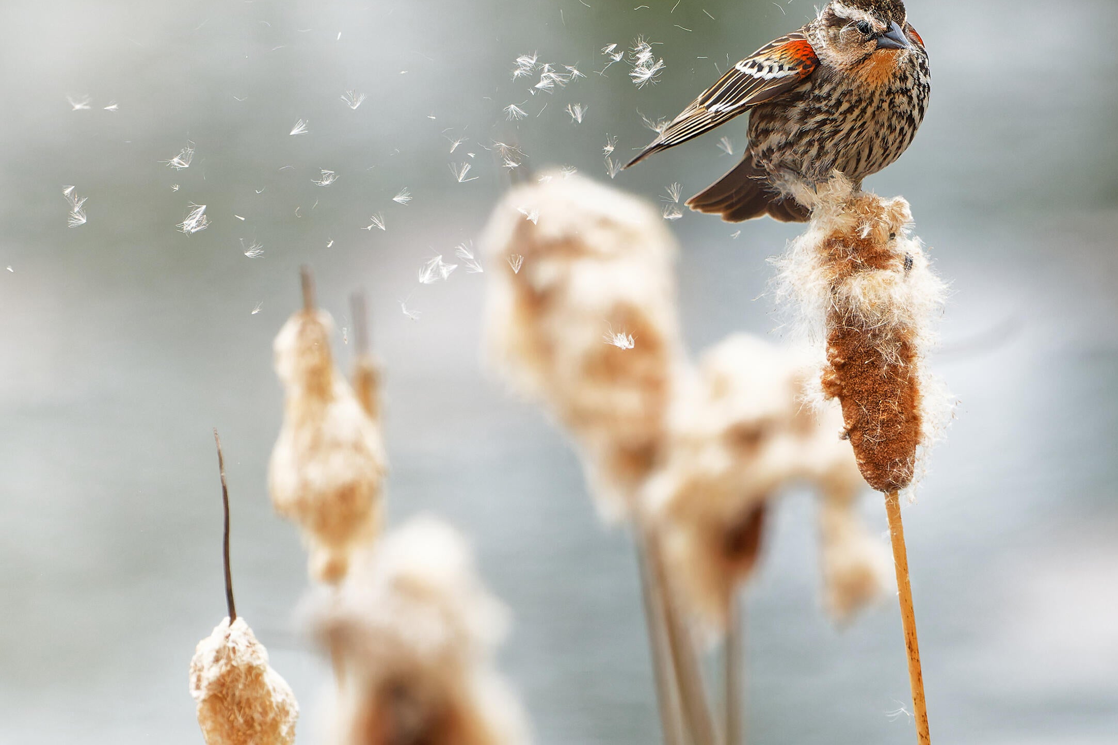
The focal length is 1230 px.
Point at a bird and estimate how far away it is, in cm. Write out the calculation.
Location: (813, 104)
Edge pixels: (686, 203), (920, 35)
Apparent span = sqrt((920 - 686)^2 + (203 - 35)^2) = 288 px
Real span: about 14.8 cm
Distance = focal length * real span / apparent span = 1230 * 14.8 / 288 = 63.2 cm
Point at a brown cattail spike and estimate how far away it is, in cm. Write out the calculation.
Location: (870, 324)
Edge pixels: (835, 176), (907, 485)
Apparent span = sqrt((907 - 835)^2 + (485 - 176)^2) = 317 px
Real span: about 14.4 cm
Distance = focal length * real span / apparent span = 1230 * 14.4 / 317 = 55.9 cm
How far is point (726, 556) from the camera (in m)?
0.833
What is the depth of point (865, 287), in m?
0.554
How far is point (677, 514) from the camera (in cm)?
79.6
